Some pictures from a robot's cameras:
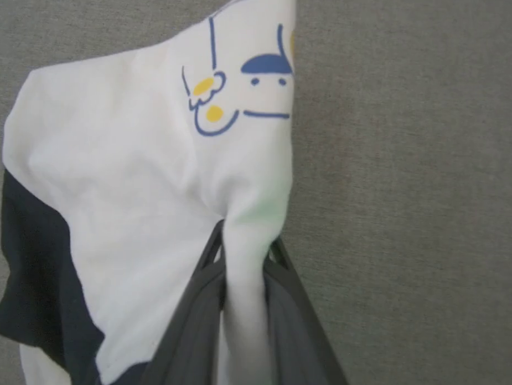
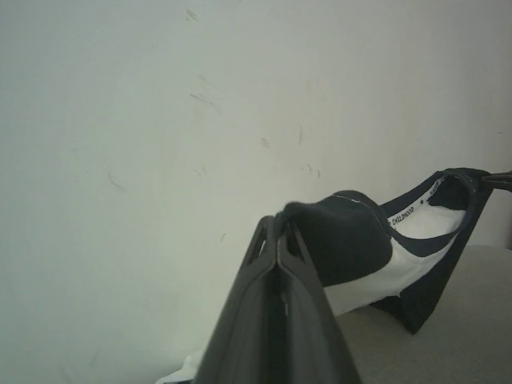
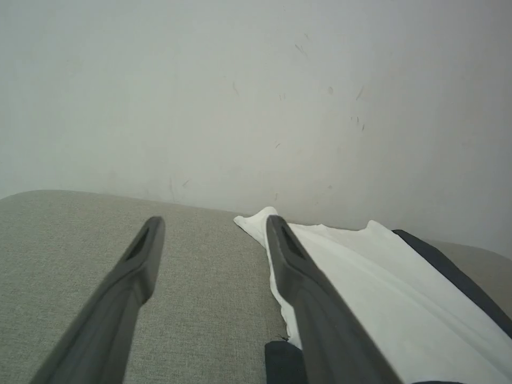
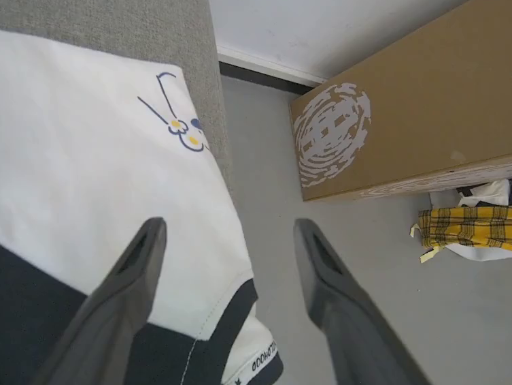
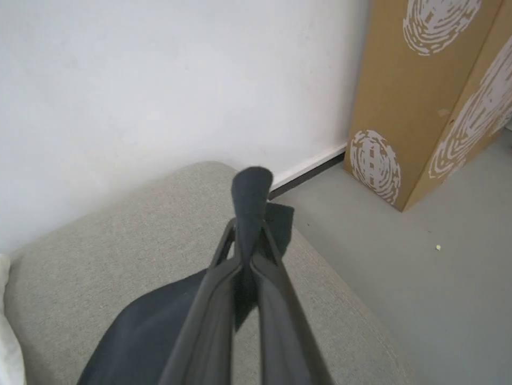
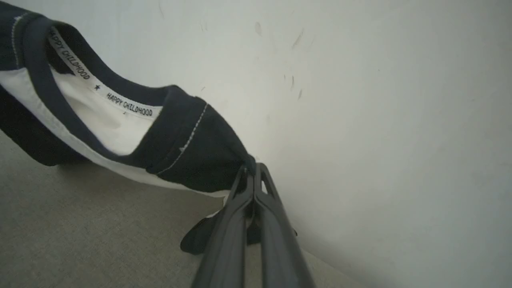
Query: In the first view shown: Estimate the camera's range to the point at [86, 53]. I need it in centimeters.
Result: 18.2
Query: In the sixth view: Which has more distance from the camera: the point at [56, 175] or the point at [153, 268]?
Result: point at [56, 175]
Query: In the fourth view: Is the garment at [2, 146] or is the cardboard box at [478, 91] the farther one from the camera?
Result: cardboard box
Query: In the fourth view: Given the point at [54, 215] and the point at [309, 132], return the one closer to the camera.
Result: point at [54, 215]
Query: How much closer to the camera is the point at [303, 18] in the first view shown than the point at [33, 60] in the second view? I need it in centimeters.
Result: 7.5
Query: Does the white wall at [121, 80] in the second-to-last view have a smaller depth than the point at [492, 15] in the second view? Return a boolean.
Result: True
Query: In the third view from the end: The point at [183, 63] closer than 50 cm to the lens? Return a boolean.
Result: True
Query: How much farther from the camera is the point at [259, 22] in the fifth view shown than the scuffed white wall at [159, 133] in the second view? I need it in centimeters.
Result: 17.6
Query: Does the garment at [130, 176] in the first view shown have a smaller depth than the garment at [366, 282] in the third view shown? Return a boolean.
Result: True
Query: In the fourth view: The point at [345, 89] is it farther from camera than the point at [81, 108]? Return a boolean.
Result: True
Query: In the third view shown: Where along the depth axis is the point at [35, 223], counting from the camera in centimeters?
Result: 35.2
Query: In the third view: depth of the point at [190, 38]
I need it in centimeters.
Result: 49.4
